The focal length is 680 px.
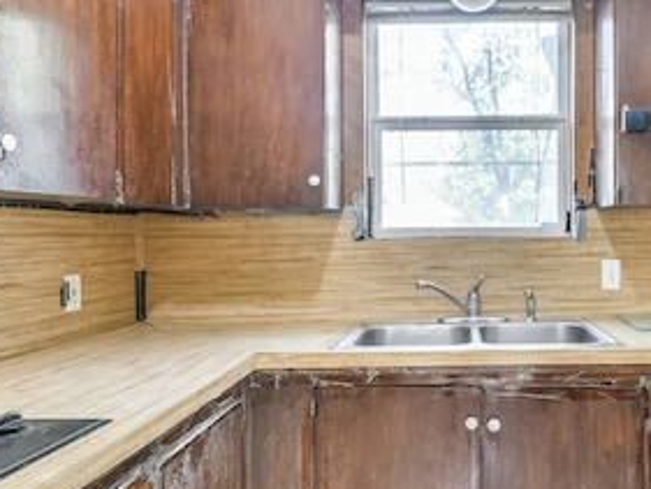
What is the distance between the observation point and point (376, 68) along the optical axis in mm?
2682

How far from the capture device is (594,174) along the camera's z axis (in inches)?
94.5

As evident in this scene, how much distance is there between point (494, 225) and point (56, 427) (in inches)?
68.6

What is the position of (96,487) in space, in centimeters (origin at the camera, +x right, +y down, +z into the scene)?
(-38, 42, 129)

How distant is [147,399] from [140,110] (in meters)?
0.92

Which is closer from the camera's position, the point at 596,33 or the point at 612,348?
the point at 612,348

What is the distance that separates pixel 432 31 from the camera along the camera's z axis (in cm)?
265

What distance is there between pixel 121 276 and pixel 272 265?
1.74 ft

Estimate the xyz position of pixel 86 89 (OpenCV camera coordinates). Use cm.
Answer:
(-56, -38, 180)

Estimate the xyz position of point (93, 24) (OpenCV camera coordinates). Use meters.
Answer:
(-0.55, -0.55, 1.84)

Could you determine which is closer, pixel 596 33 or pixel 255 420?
pixel 255 420

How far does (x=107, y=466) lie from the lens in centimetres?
127

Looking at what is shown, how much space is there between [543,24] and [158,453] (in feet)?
6.76

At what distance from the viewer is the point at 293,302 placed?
270 cm

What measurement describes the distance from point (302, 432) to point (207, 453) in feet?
1.17

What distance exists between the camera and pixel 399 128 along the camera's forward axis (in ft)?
8.79

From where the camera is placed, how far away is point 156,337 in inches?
95.6

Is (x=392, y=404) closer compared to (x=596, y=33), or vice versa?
(x=392, y=404)

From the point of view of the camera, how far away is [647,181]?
2.10 m

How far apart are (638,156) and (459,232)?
0.75 m

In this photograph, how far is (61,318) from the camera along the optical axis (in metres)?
2.30
